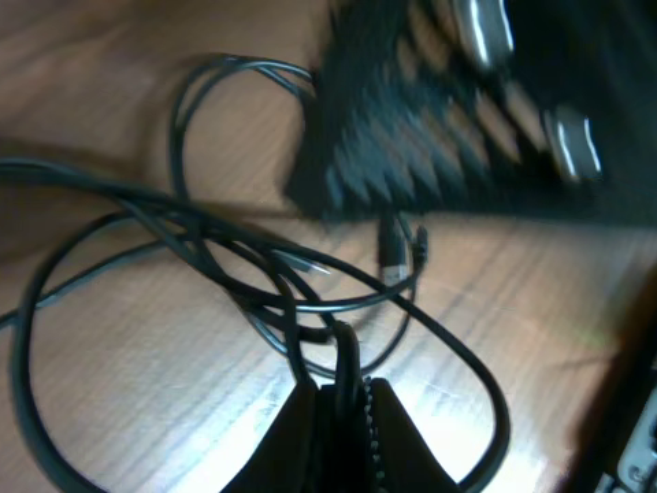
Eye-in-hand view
Q: Could you estimate how far point (29,126) is from the camera?
A: 21.5 centimeters.
Q: Find the distance between point (377,408) and the camera.
A: 7.7 centimeters.
Q: Which lies at the greater depth: point (56,222) or point (273,185)?
A: Point (273,185).
Q: How far is point (93,349) from where the picture was taken?
A: 21.4 centimeters.
Q: What's the camera's distance to point (258,373)?
A: 23.6 centimeters.
Q: How much distance separates the camera from point (170,474)?
A: 21.8 centimeters.
Q: For the log: distance between point (56,222) and point (93,349)?
A: 6.3 centimeters.
